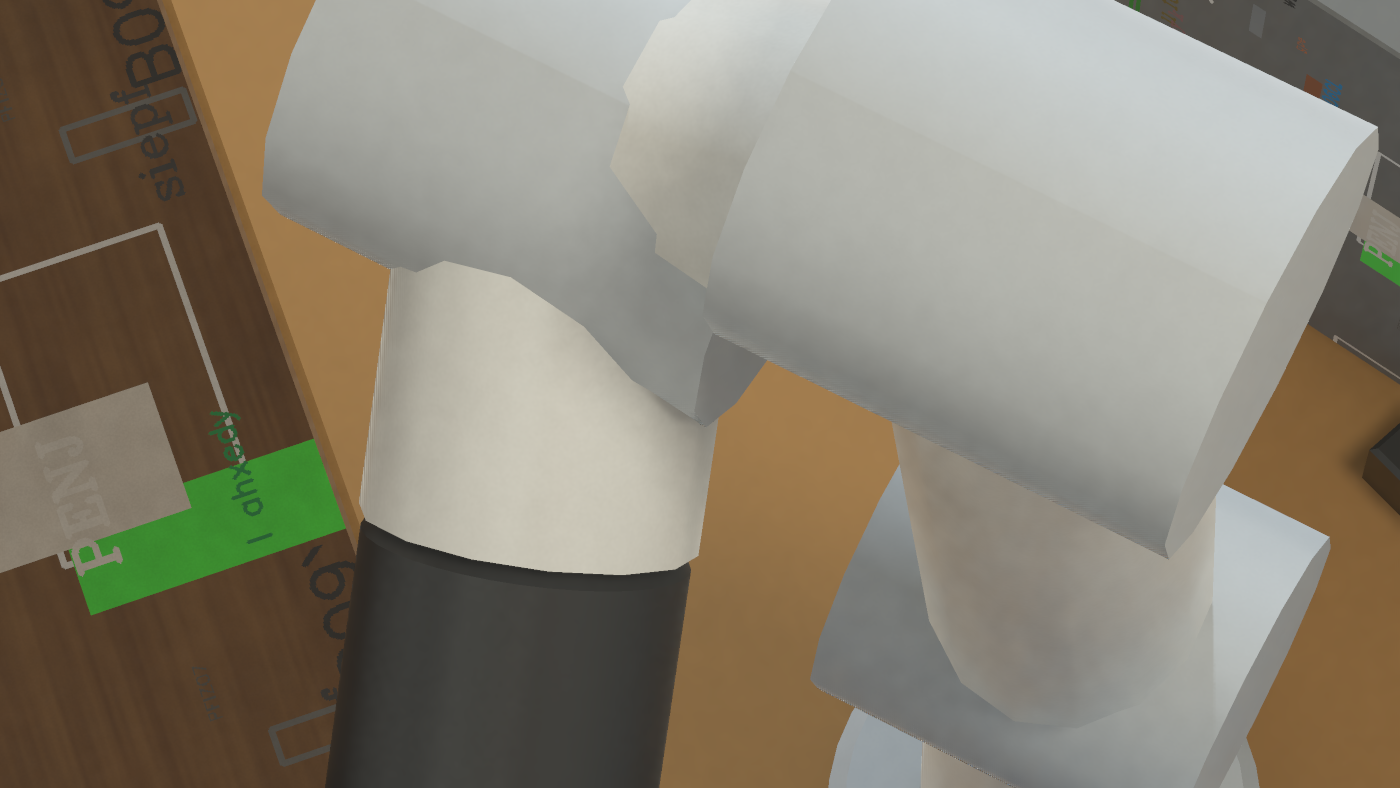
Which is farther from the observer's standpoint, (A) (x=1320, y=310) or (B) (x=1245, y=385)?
(A) (x=1320, y=310)

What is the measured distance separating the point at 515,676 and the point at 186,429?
3.983 ft

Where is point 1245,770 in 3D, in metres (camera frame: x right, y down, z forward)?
(0.122, 0.084, 1.362)

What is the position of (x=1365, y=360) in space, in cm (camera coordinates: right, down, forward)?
(15.6, -0.8, 143.0)

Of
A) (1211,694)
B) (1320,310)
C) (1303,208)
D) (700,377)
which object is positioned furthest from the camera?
(1320,310)

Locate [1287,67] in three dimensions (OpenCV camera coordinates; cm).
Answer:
(12.7, -7.1, 131.8)

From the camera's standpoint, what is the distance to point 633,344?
0.97 m

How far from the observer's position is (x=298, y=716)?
7.069 ft

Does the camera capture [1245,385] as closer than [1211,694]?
Yes

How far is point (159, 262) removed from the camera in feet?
7.27

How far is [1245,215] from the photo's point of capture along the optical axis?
0.91m

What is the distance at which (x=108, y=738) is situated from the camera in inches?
84.76

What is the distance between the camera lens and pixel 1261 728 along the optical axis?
55.16 inches

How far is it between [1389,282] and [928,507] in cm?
34.7

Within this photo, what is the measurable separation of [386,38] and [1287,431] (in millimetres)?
499

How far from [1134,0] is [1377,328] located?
4.56 inches

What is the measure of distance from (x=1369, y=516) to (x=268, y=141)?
0.50 metres

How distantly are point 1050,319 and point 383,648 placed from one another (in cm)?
14.5

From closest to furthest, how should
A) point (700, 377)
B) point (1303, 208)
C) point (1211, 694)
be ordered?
point (1303, 208)
point (700, 377)
point (1211, 694)

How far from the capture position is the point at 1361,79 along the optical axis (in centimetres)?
129.8

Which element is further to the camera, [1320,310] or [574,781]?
[1320,310]

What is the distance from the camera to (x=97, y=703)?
7.078ft

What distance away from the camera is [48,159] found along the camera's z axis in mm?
2230
